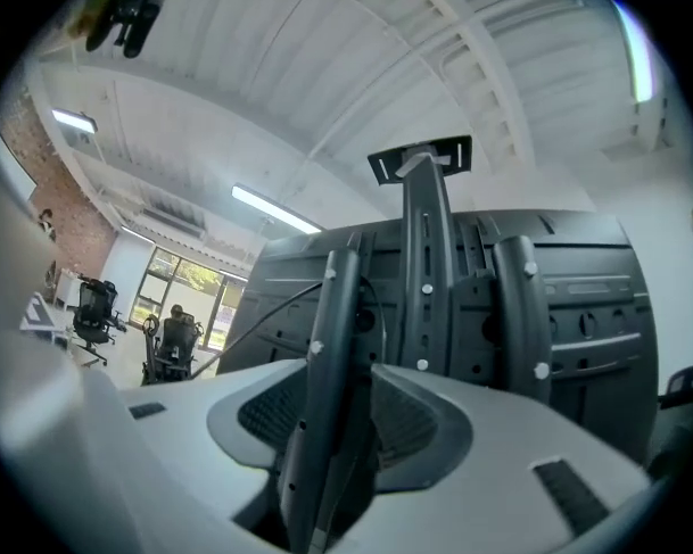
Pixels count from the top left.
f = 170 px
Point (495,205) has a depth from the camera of 122.4 cm.
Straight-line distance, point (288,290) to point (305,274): 12.1 cm.
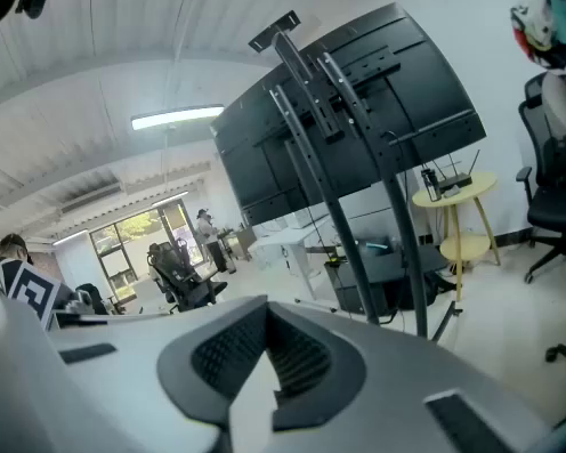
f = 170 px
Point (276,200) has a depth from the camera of 81.9 cm.
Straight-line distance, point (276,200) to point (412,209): 116.0 cm.
